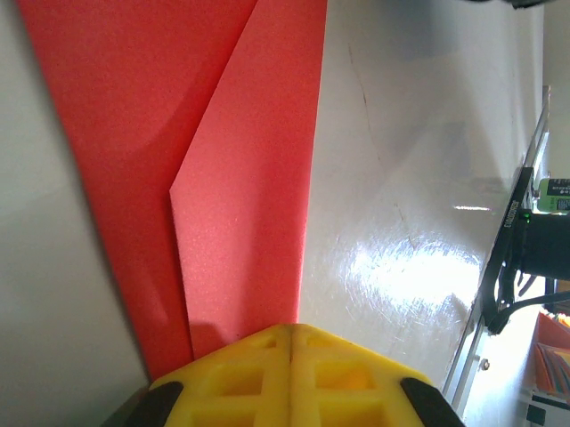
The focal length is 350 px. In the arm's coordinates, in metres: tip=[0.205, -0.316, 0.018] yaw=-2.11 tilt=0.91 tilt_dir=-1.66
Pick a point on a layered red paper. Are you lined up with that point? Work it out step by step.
Layered red paper: pixel (194, 92)
Going straight down, the gripper lands at: (276, 337)
Offset right in the image ≈ -0.025 m
Offset up in the image ≈ 0.061 m
Image right, in the arm's axes = (cos(yaw), sin(yaw)) = (cos(-2.11), sin(-2.11)) = (-0.513, -0.858)
Image up, in the arm's axes = (-sin(yaw), cos(yaw)) = (0.858, -0.513)
Move = offset right × image right + offset up × image up = -0.025 × (-0.513, -0.858) + 0.061 × (0.858, -0.513) = (0.065, -0.010) m
Target = tip + move = (0.205, -0.316) + (0.065, -0.010) = (0.270, -0.326) m
Length of the move = √(0.065² + (-0.010)²) = 0.066 m
Lined up (within 0.02 m)? 0.066 ≥ 0.02, so no
